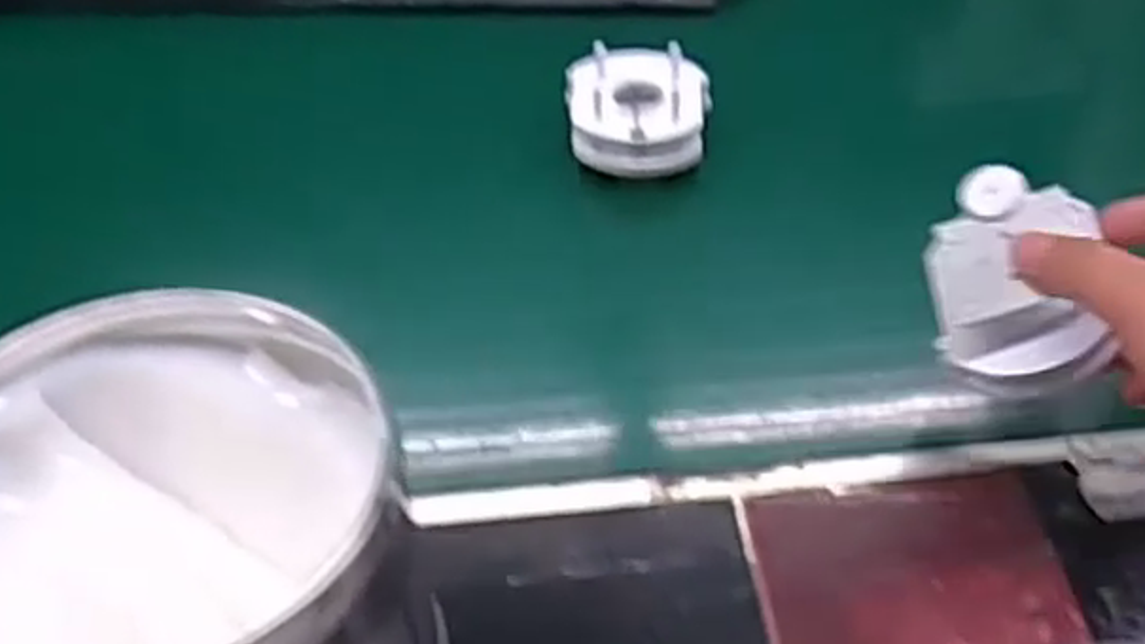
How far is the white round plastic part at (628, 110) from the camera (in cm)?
56.8
